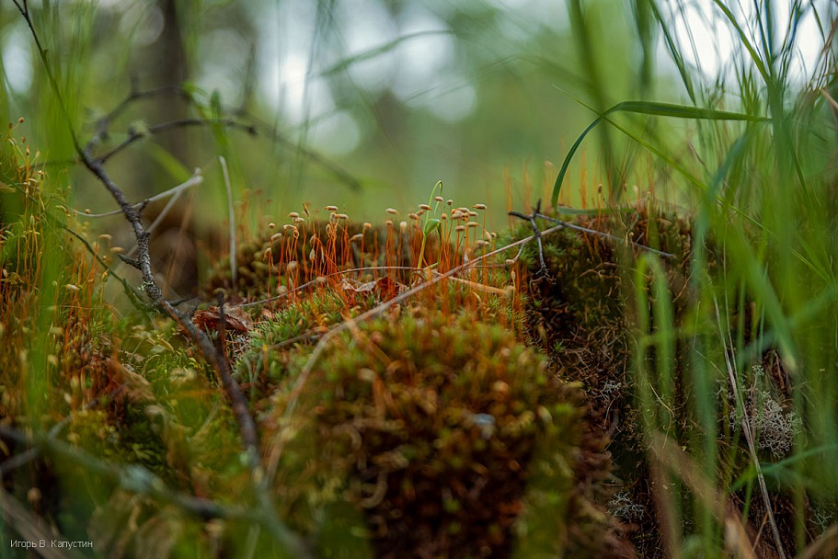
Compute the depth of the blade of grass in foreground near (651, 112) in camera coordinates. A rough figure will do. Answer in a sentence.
From the viewpoint of this photo, the blade of grass in foreground near (651, 112) is 27 centimetres away.
